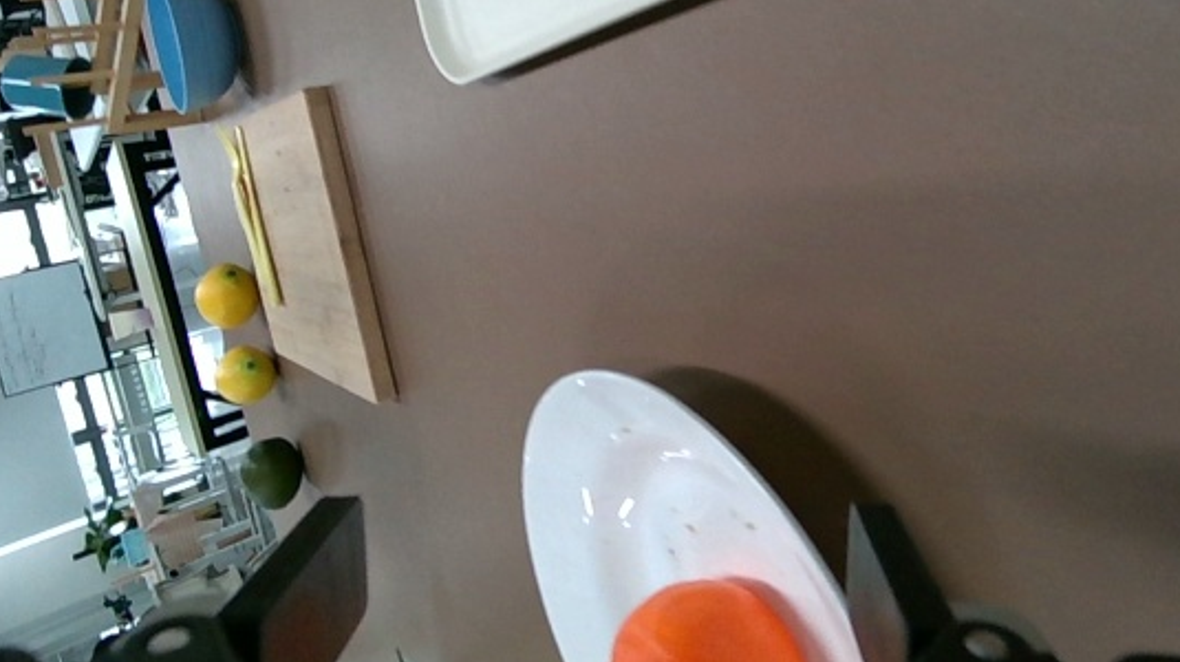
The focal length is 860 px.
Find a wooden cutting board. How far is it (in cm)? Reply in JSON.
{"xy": [325, 329], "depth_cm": 70.3}
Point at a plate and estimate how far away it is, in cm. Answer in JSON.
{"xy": [645, 506], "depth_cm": 36.5}
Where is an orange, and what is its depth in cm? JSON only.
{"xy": [706, 660], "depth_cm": 28.1}
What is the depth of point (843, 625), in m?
0.249
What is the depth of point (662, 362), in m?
0.347
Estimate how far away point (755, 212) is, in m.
0.284
